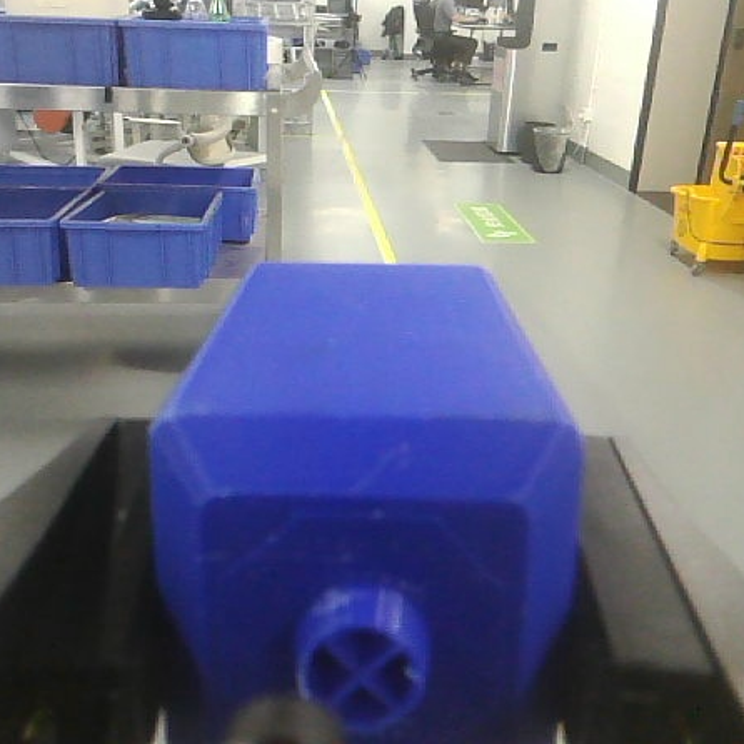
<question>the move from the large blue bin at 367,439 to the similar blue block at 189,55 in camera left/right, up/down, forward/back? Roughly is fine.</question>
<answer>0.35 m to the left, then 0.59 m up, then 1.81 m forward</answer>
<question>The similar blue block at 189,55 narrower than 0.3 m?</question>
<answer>Yes</answer>
